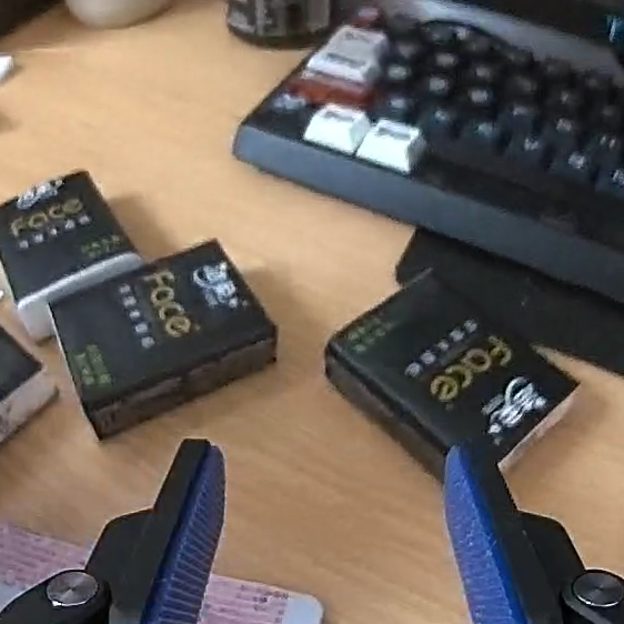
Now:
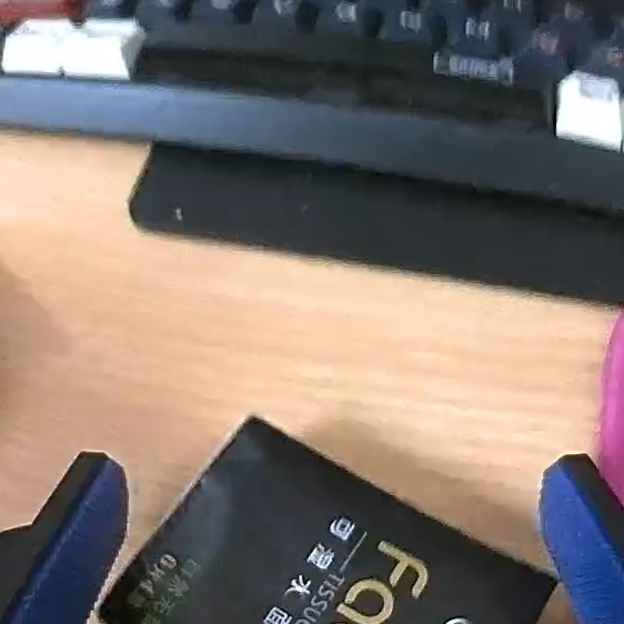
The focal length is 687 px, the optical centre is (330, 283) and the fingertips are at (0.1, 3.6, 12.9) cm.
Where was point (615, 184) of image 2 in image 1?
out of view
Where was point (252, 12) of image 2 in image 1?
[507, 146]
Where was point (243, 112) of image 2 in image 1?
[490, 221]
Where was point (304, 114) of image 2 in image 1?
[534, 233]
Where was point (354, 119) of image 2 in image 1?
[569, 244]
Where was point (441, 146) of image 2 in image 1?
out of view
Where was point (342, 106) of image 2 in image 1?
[562, 232]
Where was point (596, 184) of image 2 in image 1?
out of view
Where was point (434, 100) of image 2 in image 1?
out of view
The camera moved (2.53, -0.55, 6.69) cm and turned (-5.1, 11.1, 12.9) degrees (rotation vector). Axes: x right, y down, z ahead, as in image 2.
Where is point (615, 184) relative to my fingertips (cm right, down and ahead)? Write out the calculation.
In image 1: out of view, so can't triangulate
Depth by eye ≈ 16.3 cm
Right of the camera ≈ 7.3 cm
Down from the camera ≈ -2.5 cm
From the fingertips = (right, down, depth) - fingertips = (7.3, -2.5, 16.3) - (0.1, 3.6, 12.9) = (7.2, -6.1, 3.4) cm
Between the fingers? no
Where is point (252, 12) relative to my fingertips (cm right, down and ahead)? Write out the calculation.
In image 1: (507, 146)
Lens distortion: too large to triangulate
Depth by eye ≈ 18.9 cm
Right of the camera ≈ -2.3 cm
Down from the camera ≈ -7.9 cm
From the fingertips = (right, down, depth) - fingertips = (-2.3, -7.9, 18.9) - (0.1, 3.6, 12.9) = (-2.4, -11.5, 6.0) cm
Between the fingers? no
